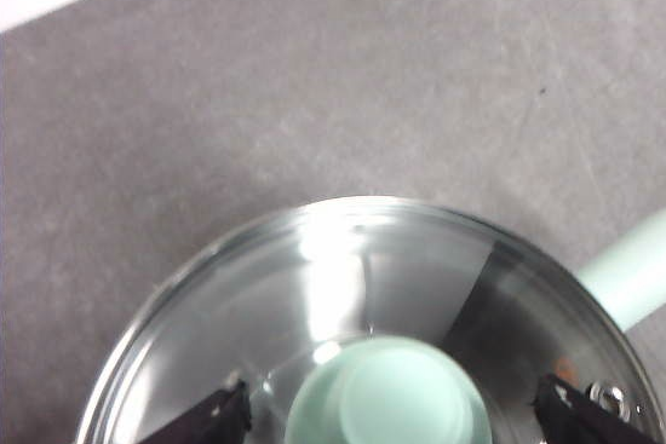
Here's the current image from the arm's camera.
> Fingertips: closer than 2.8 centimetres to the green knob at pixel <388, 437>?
yes
